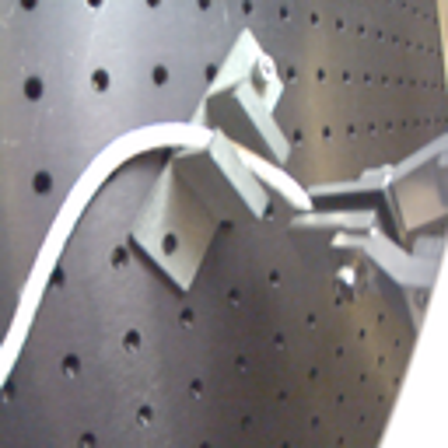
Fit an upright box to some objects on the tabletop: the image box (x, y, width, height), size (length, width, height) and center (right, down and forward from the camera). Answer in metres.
metal bracket: [133, 32, 157, 258], [0.088, 0.030, 0.028], [0.003, -0.024, 0.143] m

